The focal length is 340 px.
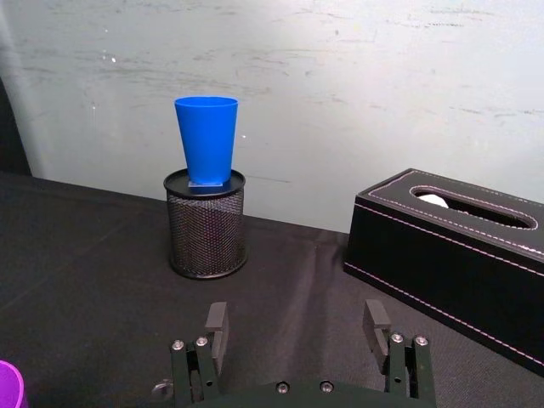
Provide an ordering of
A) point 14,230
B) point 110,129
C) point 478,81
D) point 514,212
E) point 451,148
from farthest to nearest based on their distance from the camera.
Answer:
1. point 110,129
2. point 451,148
3. point 478,81
4. point 14,230
5. point 514,212

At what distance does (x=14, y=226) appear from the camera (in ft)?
1.436

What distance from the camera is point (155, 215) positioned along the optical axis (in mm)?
478

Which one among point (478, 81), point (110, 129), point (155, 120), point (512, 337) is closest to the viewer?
point (512, 337)

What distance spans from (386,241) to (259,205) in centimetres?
47.6

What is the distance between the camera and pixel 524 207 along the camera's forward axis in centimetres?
32.5

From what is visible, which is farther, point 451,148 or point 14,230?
point 451,148

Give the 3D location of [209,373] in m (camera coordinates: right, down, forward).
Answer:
(-0.023, 0.063, 0.125)

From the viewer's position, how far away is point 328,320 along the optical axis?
30.8 centimetres

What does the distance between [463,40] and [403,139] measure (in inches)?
7.07

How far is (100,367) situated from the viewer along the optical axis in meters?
0.254

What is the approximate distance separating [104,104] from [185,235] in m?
0.636

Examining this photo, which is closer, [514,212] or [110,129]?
[514,212]

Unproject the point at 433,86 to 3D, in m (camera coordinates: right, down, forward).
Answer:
(0.278, -0.203, 0.569)

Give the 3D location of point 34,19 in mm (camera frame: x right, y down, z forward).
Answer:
(-555, -434, 778)

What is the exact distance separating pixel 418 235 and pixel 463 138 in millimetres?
379

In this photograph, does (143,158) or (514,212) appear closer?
(514,212)

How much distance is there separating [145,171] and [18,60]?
42.7 centimetres

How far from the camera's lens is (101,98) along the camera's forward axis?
2.645 feet

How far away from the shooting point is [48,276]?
1.144ft

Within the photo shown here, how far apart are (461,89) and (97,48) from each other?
75.9 centimetres

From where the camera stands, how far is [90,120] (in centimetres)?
84.4

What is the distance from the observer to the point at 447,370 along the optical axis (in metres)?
0.264
